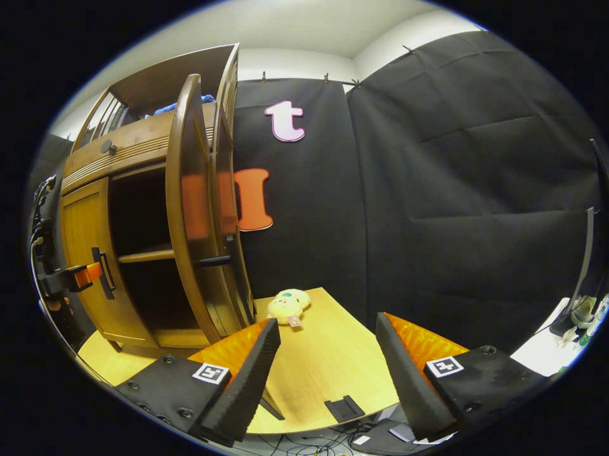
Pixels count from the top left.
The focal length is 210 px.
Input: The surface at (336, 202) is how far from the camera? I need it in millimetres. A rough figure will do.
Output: 1059 mm.
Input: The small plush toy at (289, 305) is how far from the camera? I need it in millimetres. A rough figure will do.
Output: 727 mm.
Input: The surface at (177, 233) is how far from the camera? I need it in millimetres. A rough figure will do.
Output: 130 mm.
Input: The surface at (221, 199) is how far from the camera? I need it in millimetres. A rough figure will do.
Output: 451 mm.
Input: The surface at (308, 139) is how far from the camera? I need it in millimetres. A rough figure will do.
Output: 1012 mm.
